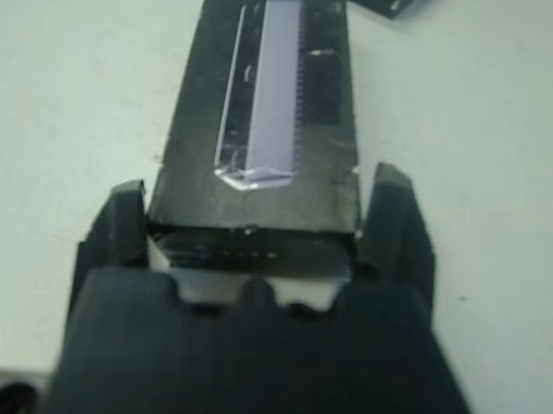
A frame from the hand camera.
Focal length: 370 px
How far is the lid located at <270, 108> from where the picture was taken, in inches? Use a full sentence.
Seen from the camera, the lid located at <270, 108> lies at a depth of 4.2 inches.
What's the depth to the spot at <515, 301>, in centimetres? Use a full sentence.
The spot at <515, 301> appears at a camera distance of 12.0 centimetres.
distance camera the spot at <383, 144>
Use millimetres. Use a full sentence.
The distance from the camera to the spot at <383, 144> is 147 millimetres.
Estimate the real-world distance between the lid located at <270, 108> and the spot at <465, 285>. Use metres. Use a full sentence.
Measured in 3D, the distance from the lid located at <270, 108> to the spot at <465, 285> is 0.080 metres.
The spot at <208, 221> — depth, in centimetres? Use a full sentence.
The spot at <208, 221> sits 8.8 centimetres from the camera.
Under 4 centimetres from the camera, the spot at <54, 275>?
No
